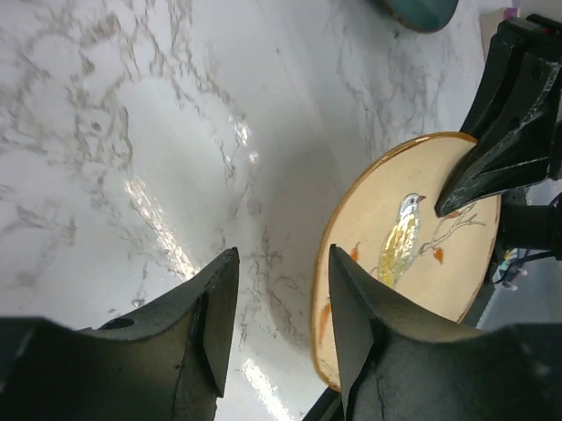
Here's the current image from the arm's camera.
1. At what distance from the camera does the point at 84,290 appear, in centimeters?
18.5 centimeters
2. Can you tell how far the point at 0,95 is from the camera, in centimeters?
16.3 centimeters
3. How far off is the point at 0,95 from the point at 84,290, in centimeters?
10.0 centimeters
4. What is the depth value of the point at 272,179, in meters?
0.260 meters
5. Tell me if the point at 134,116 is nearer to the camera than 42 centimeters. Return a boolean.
true
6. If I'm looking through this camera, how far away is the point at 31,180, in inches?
6.7 inches
